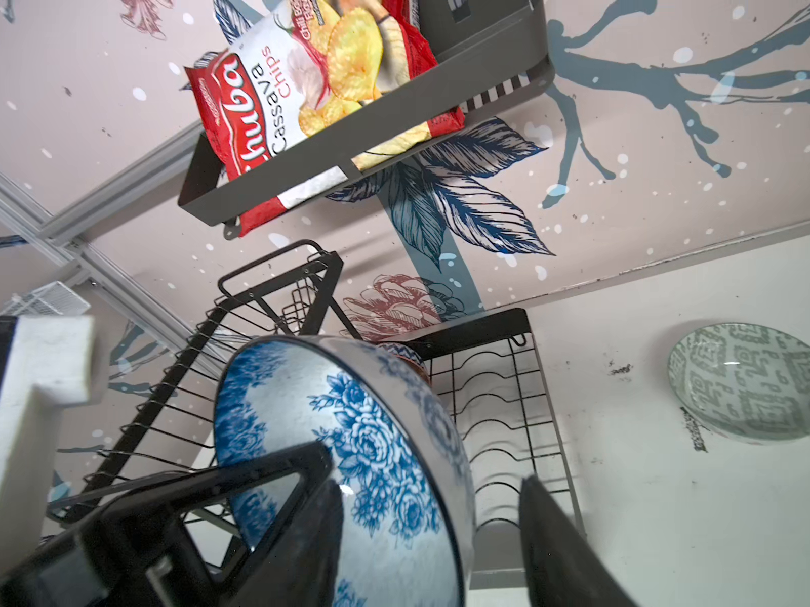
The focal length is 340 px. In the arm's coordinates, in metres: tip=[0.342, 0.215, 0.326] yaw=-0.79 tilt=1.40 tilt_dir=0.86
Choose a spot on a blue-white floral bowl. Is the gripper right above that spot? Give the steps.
Blue-white floral bowl: pixel (332, 390)
Spot straight below the gripper: (426, 493)
Gap right in the picture ~ -0.055 m
Gap up in the picture ~ 0.061 m
Picture right, in the arm's axes = (cos(yaw), sin(yaw)) = (cos(-0.79), sin(-0.79)) = (0.704, -0.710)
Picture up, in the arm's axes = (-sin(yaw), cos(yaw)) = (0.710, 0.704)
Move = gap right * picture right + gap up * picture up = -0.055 * (0.704, -0.710) + 0.061 * (0.710, 0.704) = (0.005, 0.082) m
Goal = tip + move = (0.342, 0.215) + (0.005, 0.082) = (0.347, 0.297) m
Distance to move = sqrt(0.005**2 + 0.082**2) = 0.082 m
Lined up (within 0.02 m)? 0.082 >= 0.02, so no
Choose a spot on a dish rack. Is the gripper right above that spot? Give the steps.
Dish rack: pixel (481, 359)
Spot straight below the gripper: (426, 493)
Gap right in the picture ~ -0.035 m (measured in the arm's xy plane; from this camera angle, the point appears right of the landing spot)
Gap up in the picture ~ 0.304 m
Picture right, in the arm's axes = (cos(yaw), sin(yaw)) = (cos(-0.79), sin(-0.79)) = (0.704, -0.710)
Picture up, in the arm's axes = (-sin(yaw), cos(yaw)) = (0.710, 0.704)
Move = gap right * picture right + gap up * picture up = -0.035 * (0.704, -0.710) + 0.304 * (0.710, 0.704) = (0.191, 0.239) m
Goal = tip + move = (0.342, 0.215) + (0.191, 0.239) = (0.533, 0.454) m
Distance to move = sqrt(0.191**2 + 0.239**2) = 0.306 m
Lined up (within 0.02 m)? 0.306 >= 0.02, so no
